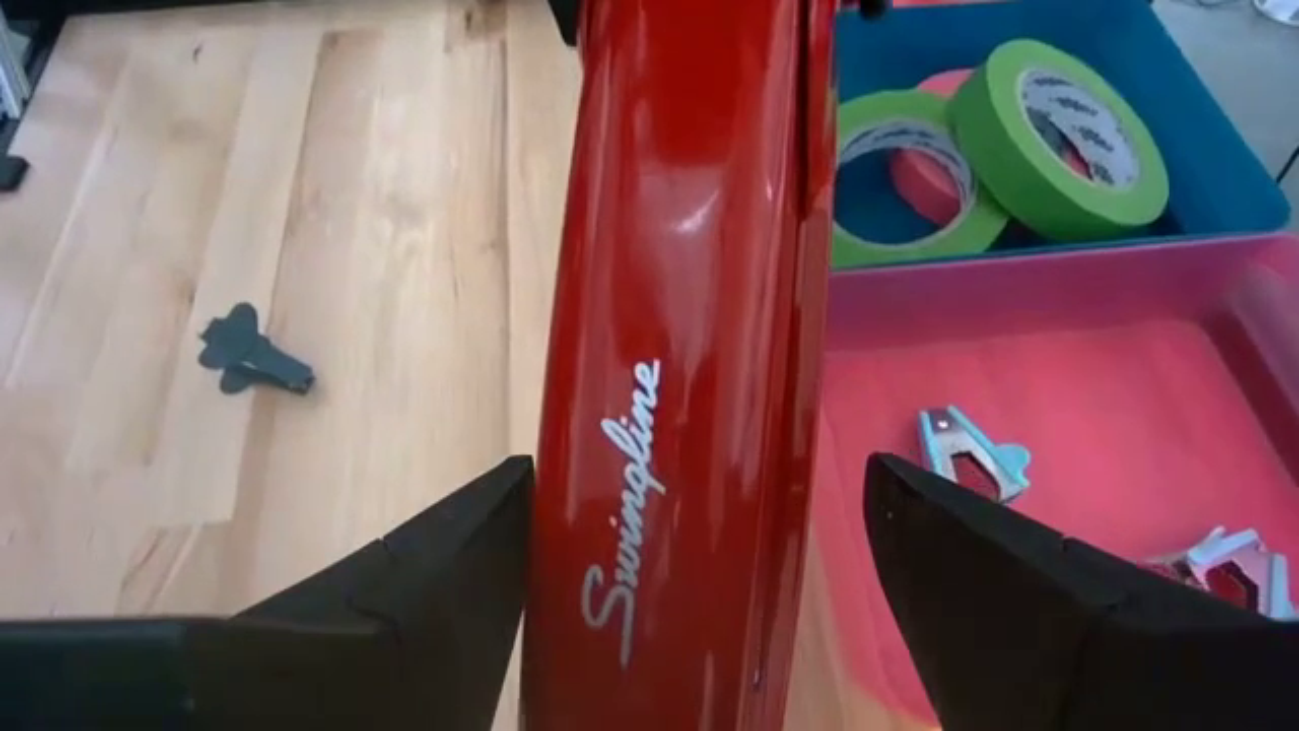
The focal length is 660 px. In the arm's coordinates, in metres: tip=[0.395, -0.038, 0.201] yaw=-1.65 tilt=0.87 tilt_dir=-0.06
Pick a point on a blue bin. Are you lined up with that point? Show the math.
Blue bin: at (930, 39)
Going straight down, the gripper lands at: (708, 482)
Offset right in the image ≈ 0.157 m
Offset up in the image ≈ 0.332 m
Image right, in the arm's axes = (cos(yaw), sin(yaw)) = (cos(-1.65), sin(-1.65)) = (-0.079, -0.997)
Image up, in the arm's axes = (-sin(yaw), cos(yaw)) = (0.997, -0.079)
Move = offset right × image right + offset up × image up = 0.157 × (-0.079, -0.997) + 0.332 × (0.997, -0.079) = (0.319, -0.183) m
Goal = tip + move = (0.395, -0.038) + (0.319, -0.183) = (0.714, -0.221) m
Length of the move = √(0.319² + (-0.183)²) = 0.368 m
Lined up (within 0.02 m)? 0.368 ≥ 0.02, so no
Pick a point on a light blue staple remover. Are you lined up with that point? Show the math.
Light blue staple remover: at (954, 437)
Going straight down, the gripper lands at: (708, 482)
Offset right in the image ≈ 0.134 m
Offset up in the image ≈ 0.091 m
Image right, in the arm's axes = (cos(yaw), sin(yaw)) = (cos(-1.65), sin(-1.65)) = (-0.079, -0.997)
Image up, in the arm's axes = (-sin(yaw), cos(yaw)) = (0.997, -0.079)
Move = offset right × image right + offset up × image up = 0.134 × (-0.079, -0.997) + 0.091 × (0.997, -0.079) = (0.080, -0.141) m
Goal = tip + move = (0.395, -0.038) + (0.080, -0.141) = (0.475, -0.179) m
Length of the move = √(0.080² + (-0.141)²) = 0.162 m
Lined up (within 0.02 m)? 0.162 ≥ 0.02, so no
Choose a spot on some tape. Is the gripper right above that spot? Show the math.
Tape: at (1036, 90)
Going straight down, the gripper lands at: (708, 482)
Offset right in the image ≈ 0.195 m
Offset up in the image ≈ 0.267 m
Image right, in the arm's axes = (cos(yaw), sin(yaw)) = (cos(-1.65), sin(-1.65)) = (-0.079, -0.997)
Image up, in the arm's axes = (-sin(yaw), cos(yaw)) = (0.997, -0.079)
Move = offset right × image right + offset up × image up = 0.195 × (-0.079, -0.997) + 0.267 × (0.997, -0.079) = (0.251, -0.216) m
Goal = tip + move = (0.395, -0.038) + (0.251, -0.216) = (0.646, -0.254) m
Length of the move = √(0.251² + (-0.216)²) = 0.331 m
Lined up (within 0.02 m)? 0.331 ≥ 0.02, so no
